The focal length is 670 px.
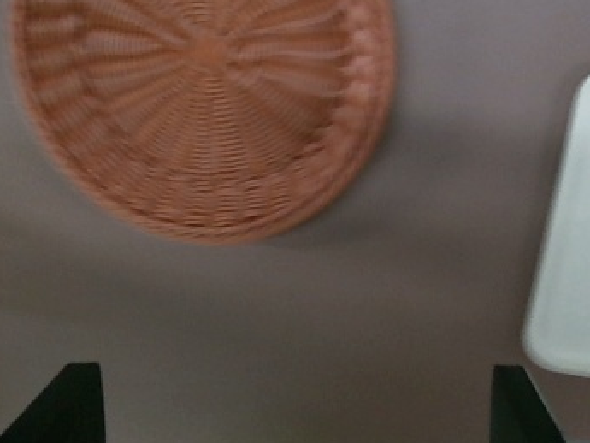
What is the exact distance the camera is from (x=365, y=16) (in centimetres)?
46.2

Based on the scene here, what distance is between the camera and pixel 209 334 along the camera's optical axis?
2.058 ft

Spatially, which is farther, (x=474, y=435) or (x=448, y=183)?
(x=474, y=435)

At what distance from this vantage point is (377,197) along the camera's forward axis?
551 millimetres

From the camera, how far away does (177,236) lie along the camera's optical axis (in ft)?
1.76

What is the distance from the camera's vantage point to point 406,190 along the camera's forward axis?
54.4 centimetres

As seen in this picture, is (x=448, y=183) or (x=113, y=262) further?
(x=113, y=262)

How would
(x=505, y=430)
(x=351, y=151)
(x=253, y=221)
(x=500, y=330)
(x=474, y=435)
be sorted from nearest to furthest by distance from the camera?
(x=505, y=430) → (x=351, y=151) → (x=253, y=221) → (x=500, y=330) → (x=474, y=435)

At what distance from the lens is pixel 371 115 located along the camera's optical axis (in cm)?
47.2

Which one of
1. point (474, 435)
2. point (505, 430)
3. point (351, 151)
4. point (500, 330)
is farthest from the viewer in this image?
point (474, 435)

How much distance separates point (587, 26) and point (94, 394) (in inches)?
17.91

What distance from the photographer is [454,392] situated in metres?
0.60

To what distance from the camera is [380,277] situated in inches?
22.65

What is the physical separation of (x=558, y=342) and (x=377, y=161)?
222 millimetres

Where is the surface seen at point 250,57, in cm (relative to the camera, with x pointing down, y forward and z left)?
(-13.0, 52.0, 3.5)

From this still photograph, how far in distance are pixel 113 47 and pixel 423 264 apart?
31.2 centimetres

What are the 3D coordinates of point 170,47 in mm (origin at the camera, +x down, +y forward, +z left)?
(-140, 530, 99)

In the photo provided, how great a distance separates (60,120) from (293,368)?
295 millimetres

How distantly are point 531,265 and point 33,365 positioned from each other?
0.48m

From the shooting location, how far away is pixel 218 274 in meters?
0.60

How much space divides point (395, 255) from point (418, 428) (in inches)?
6.74

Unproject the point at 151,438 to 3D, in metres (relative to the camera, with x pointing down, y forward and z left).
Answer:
(0.209, 0.679, 0.138)

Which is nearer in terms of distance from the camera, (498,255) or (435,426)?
(498,255)
